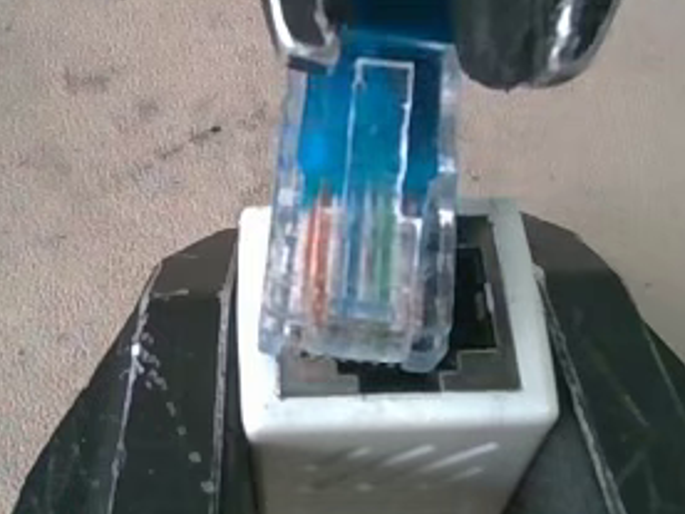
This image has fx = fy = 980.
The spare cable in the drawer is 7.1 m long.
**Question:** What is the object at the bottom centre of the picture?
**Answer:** It is a white housing with a dark socket opening in its top.

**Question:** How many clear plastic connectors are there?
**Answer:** There is one clear plastic connector.

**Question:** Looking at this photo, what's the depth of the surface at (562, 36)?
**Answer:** 0.061 metres.

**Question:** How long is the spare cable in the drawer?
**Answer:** 7.1 m

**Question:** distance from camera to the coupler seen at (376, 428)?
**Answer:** 0.069 metres.

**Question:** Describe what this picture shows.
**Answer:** A clear network plug on a blue cable is held over the opening of a white socket, which sits between dark, scuffed jaws on a beige surface.

